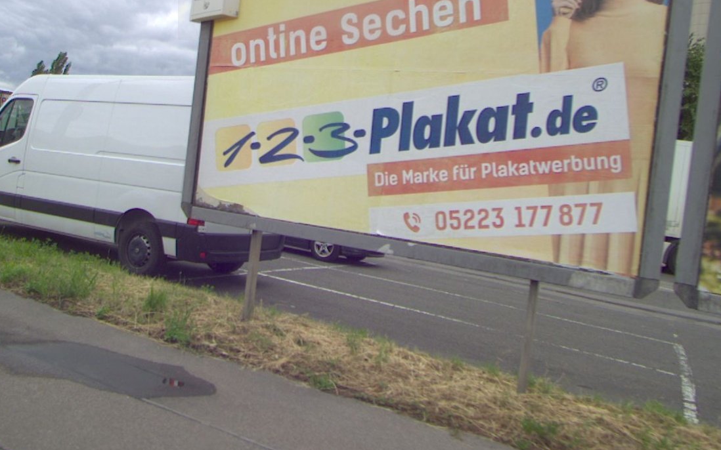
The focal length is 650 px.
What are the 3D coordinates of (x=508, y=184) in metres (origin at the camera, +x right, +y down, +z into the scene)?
(1.03, -0.29, 4.84)

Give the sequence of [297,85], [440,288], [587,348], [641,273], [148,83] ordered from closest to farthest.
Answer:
1. [641,273]
2. [297,85]
3. [148,83]
4. [587,348]
5. [440,288]

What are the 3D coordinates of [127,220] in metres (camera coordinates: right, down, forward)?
(-2.95, -0.04, 7.89)

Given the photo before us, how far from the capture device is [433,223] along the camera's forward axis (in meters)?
5.03

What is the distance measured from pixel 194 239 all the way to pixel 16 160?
3.31 metres

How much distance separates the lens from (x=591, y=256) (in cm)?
464

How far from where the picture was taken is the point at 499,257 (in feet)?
15.7

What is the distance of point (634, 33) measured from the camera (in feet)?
14.9

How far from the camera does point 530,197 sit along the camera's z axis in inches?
188

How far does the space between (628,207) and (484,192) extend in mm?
909

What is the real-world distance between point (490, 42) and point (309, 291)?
473 cm

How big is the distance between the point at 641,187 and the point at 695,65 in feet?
2.58

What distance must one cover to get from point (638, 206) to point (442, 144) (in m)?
1.33

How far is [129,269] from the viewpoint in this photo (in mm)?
7533

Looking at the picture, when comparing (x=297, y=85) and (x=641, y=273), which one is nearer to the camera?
(x=641, y=273)

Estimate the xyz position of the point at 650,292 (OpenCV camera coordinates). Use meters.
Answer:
(1.79, 0.40, 4.45)

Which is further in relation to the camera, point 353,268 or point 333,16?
point 353,268

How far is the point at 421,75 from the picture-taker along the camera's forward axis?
5.05m

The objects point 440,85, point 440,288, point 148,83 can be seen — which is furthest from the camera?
point 440,288

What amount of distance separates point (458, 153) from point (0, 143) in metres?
7.06

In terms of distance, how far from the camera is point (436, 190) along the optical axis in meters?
5.01

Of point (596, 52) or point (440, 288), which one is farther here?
point (440, 288)

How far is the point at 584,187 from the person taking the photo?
4.66m
